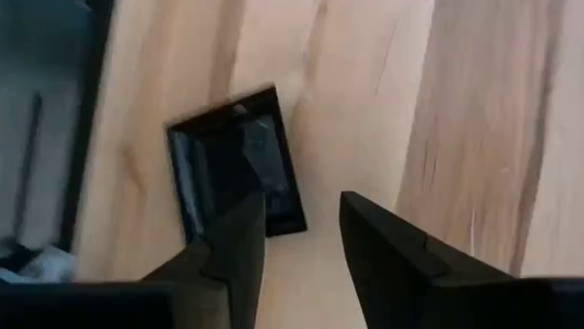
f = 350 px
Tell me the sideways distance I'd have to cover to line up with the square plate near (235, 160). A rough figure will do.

left: 0.03 m

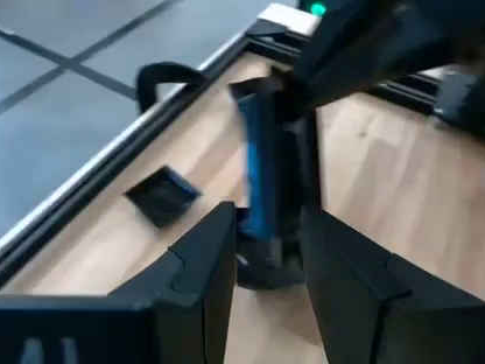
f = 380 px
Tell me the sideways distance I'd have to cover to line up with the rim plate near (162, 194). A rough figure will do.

left: 0.10 m

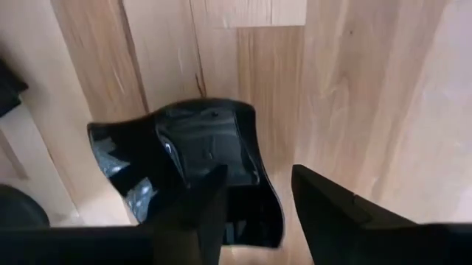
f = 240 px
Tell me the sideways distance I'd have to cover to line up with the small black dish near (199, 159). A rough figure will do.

left: 0.03 m

